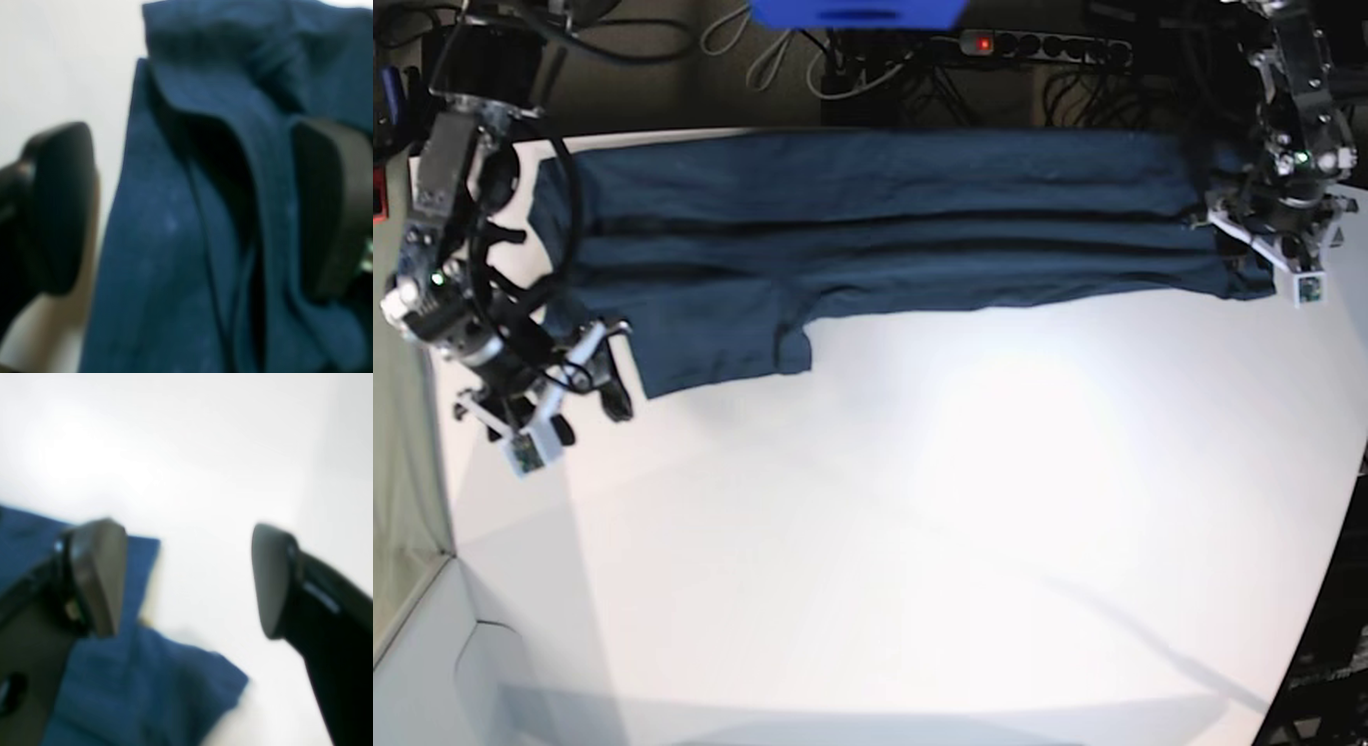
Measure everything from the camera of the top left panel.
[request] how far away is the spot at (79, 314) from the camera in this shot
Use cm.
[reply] About 12.6 centimeters.
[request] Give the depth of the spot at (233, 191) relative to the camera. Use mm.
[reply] About 104 millimeters.
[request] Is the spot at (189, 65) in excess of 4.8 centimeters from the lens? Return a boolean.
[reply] True
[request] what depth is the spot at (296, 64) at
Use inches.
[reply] About 4.1 inches.
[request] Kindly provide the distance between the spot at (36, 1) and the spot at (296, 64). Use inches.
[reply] About 3.3 inches.
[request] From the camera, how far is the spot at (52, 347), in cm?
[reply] About 13.0 centimeters.
